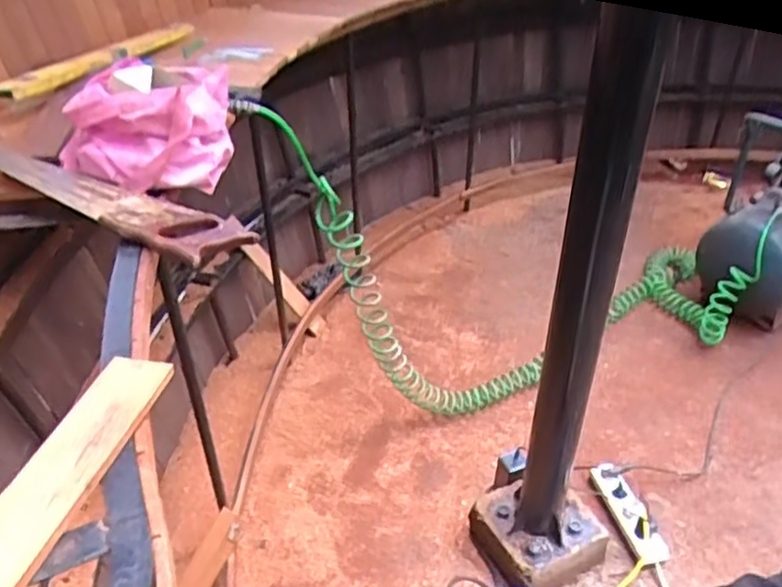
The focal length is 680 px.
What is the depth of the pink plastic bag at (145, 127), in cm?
100.3
